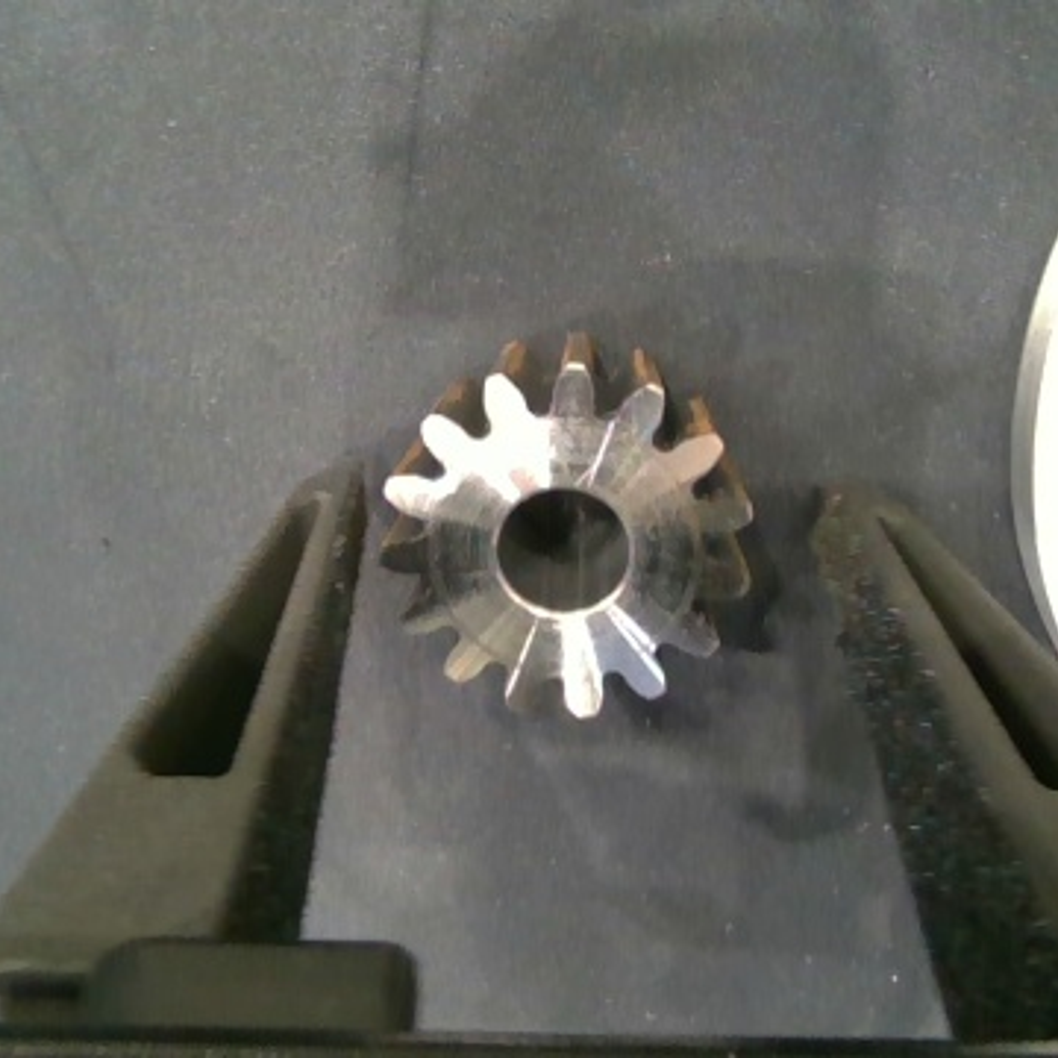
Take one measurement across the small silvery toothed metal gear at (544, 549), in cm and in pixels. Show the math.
Real size: about 4.0 cm
Edge pixels: (448, 628), (708, 417)
Size in pixels = sqrt((708 - 448)^2 + (628 - 417)^2) = 335 px
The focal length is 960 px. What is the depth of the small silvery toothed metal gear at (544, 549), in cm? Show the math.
Distance = focal length * real size / size in pixels = 960 * 4.0 / 335 = 11.5 cm
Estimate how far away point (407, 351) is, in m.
0.125
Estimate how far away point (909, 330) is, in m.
0.119
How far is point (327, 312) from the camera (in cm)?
12.4
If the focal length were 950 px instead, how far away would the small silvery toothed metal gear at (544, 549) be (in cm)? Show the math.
Distance = focal length * real size / size in pixels = 950 * 4.0 / 335 = 11.3 cm
